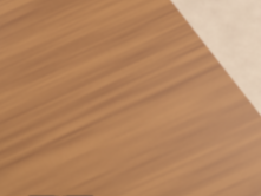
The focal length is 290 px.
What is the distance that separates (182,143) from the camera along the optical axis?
4.72 inches

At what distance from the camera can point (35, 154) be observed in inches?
4.49

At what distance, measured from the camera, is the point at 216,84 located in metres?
0.130

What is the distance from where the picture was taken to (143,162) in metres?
0.116

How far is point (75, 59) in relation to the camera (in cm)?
13.2

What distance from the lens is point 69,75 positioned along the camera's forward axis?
12.9 cm
